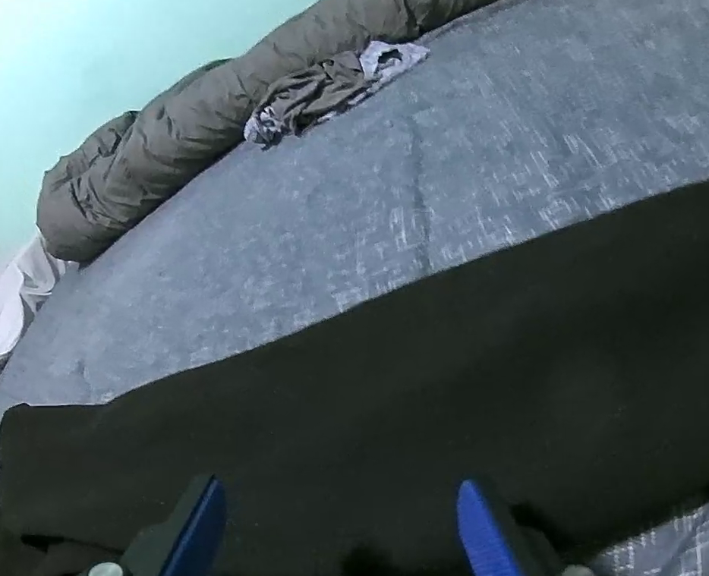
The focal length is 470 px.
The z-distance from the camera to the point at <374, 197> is 38.2 cm.
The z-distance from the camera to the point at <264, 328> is 32.8 cm.
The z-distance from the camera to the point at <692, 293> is 14.2 cm.
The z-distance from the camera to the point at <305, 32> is 72.2 cm.
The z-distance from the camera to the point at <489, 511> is 9.1 cm.
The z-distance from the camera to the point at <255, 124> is 67.4 cm.
